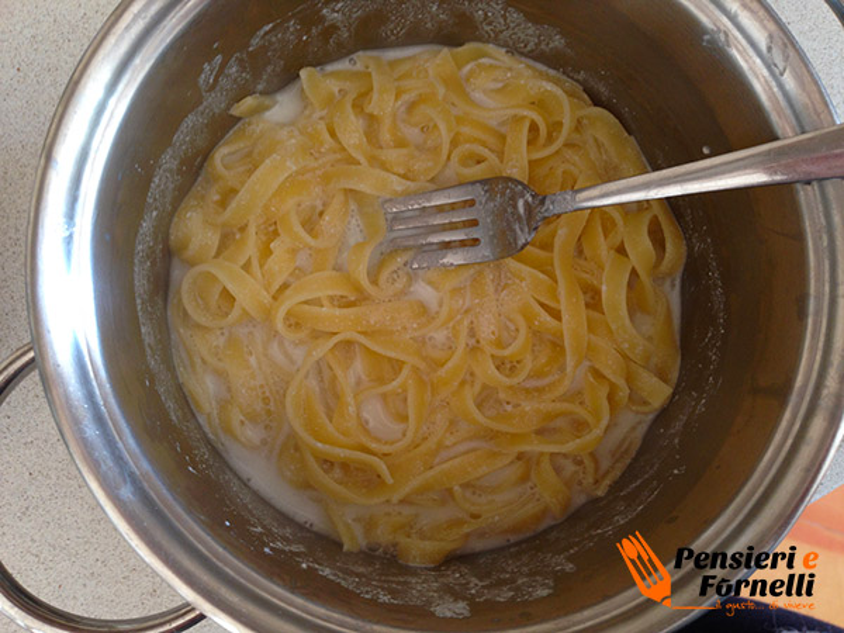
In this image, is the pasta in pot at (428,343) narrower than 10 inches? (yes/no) Yes
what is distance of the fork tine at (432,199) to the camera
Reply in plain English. Measured from the camera, the fork tine at (432,199) is 15 inches away.
